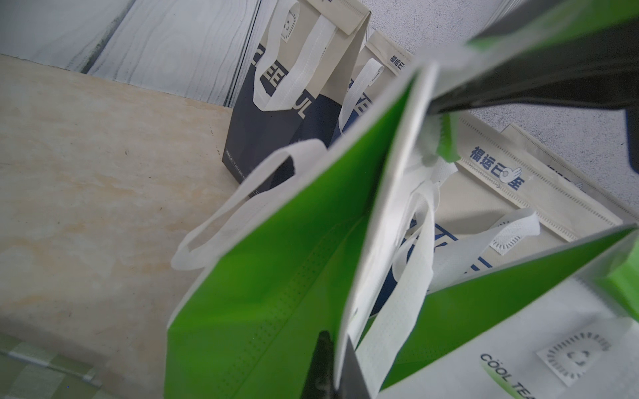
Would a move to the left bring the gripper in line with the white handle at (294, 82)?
yes
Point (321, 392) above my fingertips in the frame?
No.
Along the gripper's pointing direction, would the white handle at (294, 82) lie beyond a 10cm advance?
yes
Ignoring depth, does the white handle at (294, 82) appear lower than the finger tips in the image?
No.
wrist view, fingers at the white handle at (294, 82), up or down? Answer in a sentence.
Per the wrist feed, pointing the jaws at the white handle at (294, 82) needs a move up.
